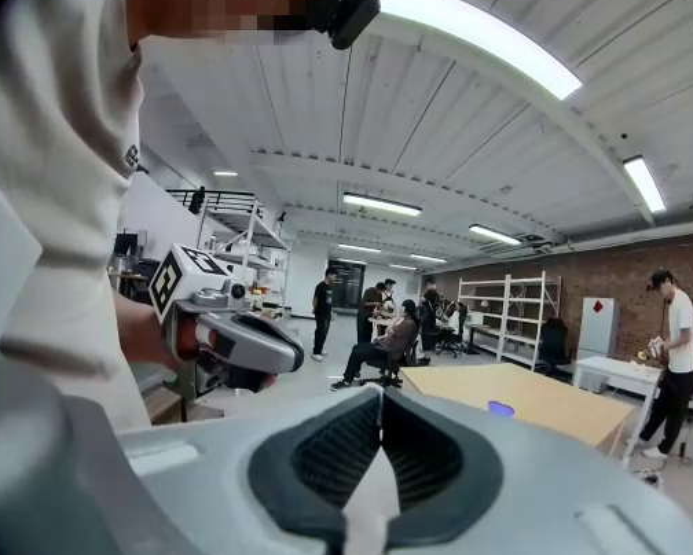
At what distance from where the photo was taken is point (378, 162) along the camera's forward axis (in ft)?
8.768

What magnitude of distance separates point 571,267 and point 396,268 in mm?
4483

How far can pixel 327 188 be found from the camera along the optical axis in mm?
3719

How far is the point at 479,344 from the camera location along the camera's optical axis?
4.882 m

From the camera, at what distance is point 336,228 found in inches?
213.75

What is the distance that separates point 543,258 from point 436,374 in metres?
4.923

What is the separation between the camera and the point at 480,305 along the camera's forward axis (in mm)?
5140

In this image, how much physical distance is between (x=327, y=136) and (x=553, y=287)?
5244mm

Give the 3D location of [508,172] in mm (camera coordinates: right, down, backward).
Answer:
(2054, -1426, -2069)

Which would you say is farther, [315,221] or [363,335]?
[315,221]

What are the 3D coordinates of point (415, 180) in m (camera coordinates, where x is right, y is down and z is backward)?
(1.016, -1.489, -2.886)

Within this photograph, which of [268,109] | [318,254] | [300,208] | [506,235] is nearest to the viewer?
[268,109]

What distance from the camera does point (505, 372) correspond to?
1.140m

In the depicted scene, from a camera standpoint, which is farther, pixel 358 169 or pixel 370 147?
pixel 358 169

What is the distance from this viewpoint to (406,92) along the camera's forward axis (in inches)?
57.53

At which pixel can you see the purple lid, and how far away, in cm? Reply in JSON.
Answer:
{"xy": [499, 408], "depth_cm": 60.8}

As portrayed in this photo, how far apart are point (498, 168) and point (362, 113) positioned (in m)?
1.803

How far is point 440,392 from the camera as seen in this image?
3.046 feet
